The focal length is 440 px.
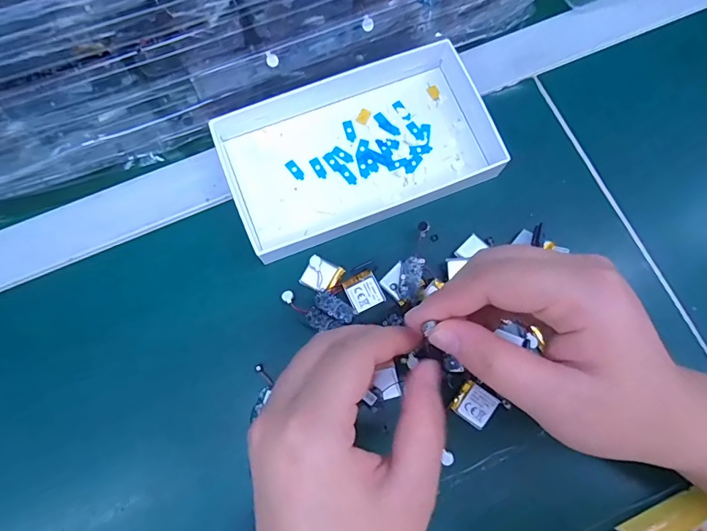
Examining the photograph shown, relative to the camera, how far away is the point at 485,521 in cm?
25.5

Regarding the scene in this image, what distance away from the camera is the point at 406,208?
0.305 m

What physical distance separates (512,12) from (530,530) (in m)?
0.351

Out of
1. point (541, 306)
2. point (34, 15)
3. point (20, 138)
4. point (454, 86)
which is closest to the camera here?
point (541, 306)

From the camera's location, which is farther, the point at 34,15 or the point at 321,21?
the point at 321,21

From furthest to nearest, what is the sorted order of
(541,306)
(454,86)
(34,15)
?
(454,86) → (34,15) → (541,306)

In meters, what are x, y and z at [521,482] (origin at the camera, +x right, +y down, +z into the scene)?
(0.100, 0.129, 0.262)

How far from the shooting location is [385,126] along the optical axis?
316 millimetres

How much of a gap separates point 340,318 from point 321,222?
0.067 metres

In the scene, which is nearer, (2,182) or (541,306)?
(541,306)

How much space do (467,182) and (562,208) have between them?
0.080 m

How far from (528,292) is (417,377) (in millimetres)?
60

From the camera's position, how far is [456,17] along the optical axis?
0.313 metres

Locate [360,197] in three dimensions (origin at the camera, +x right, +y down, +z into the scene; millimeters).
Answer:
(5, -47, 303)

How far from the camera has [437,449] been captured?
181 mm

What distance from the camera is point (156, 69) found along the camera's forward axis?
10.32 inches

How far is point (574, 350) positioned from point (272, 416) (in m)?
0.119

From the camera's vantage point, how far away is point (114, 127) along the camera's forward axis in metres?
0.286

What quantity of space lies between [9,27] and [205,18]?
0.309ft

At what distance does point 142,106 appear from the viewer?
283 mm

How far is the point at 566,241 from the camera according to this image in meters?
0.328

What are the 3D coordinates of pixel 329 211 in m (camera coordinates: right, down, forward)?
(-0.017, -0.037, 0.300)

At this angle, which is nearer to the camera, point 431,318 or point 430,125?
point 431,318
